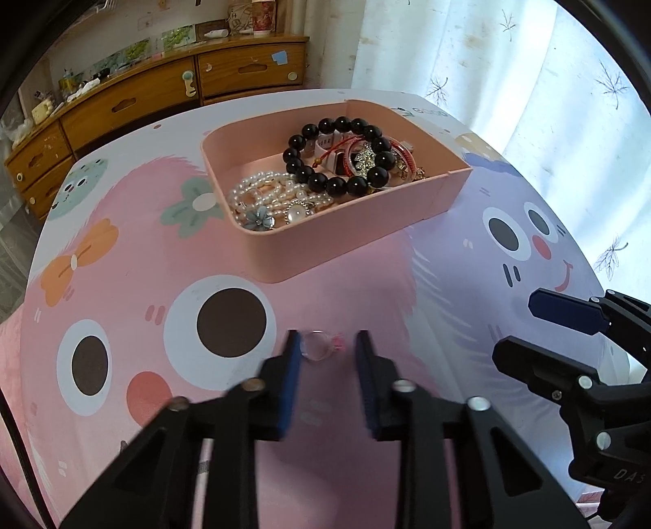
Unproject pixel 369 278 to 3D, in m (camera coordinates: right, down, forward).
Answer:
(0.028, 0.002, 0.155)

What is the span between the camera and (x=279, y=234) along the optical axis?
112mm

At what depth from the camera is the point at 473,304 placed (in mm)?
153

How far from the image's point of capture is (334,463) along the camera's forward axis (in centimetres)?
9.9

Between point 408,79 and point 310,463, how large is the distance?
2.080 ft

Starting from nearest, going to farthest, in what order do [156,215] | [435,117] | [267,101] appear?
[156,215] → [267,101] → [435,117]

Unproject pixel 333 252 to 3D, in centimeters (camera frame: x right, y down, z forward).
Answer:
(0.5, -1.4, 15.3)

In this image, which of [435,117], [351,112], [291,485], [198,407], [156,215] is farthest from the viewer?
[435,117]

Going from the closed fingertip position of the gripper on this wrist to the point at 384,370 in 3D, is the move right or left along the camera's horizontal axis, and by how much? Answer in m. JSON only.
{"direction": "right", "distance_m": 0.023}

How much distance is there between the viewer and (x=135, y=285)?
13.5cm

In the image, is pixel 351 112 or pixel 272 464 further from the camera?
pixel 351 112

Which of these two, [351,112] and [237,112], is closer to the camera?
[351,112]

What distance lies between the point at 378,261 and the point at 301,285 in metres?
0.053

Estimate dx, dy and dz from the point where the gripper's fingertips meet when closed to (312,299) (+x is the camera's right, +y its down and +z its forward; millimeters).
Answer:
(-7, -21, 14)

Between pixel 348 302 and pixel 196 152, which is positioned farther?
pixel 196 152

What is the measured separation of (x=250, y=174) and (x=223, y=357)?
0.148 meters

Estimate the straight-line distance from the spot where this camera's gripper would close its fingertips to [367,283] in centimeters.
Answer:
4.6

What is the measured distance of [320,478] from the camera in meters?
0.094

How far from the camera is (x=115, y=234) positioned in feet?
0.506

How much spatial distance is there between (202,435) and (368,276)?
12.7 cm

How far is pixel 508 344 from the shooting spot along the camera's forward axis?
0.085 m

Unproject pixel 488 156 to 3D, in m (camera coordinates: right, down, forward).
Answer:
(0.248, -0.180, 0.287)

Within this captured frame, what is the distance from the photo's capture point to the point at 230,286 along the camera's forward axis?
14.3cm

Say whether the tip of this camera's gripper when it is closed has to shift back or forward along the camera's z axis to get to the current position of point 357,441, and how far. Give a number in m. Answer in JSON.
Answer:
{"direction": "back", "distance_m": 0.024}

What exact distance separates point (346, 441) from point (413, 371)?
5.3 cm

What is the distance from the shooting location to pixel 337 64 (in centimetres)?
46.7

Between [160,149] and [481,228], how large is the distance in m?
0.353
